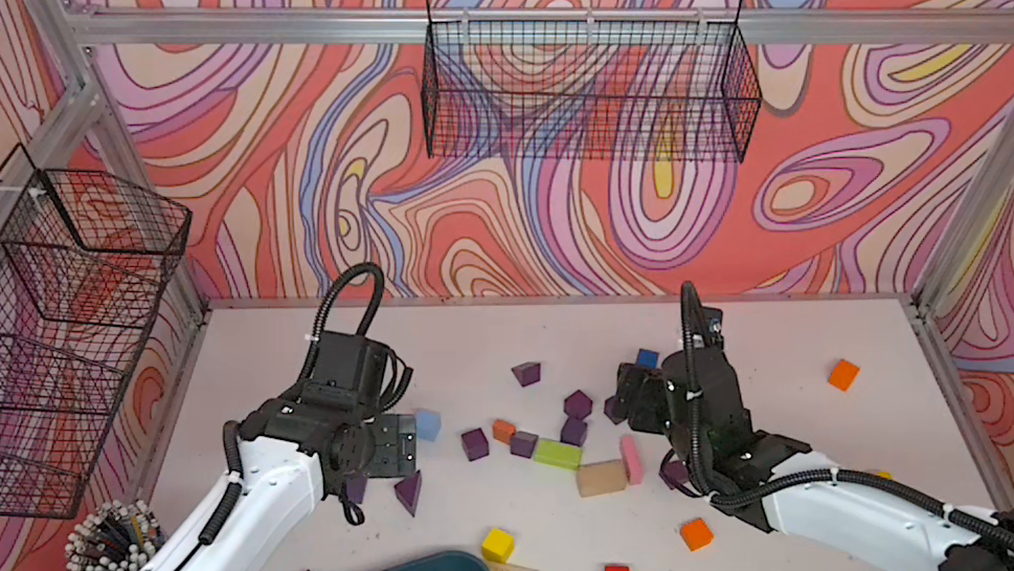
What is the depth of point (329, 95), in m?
1.00
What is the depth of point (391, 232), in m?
1.17
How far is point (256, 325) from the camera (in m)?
1.25
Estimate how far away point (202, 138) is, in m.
1.04
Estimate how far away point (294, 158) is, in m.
1.06
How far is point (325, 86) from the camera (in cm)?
98.8
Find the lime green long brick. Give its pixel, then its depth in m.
(567, 457), 1.040 m
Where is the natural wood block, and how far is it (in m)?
(596, 479), 1.017 m
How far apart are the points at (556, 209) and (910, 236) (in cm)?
54.9
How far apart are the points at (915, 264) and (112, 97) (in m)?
1.19
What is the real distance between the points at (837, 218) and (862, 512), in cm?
70.7
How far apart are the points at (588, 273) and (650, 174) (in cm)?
20.0
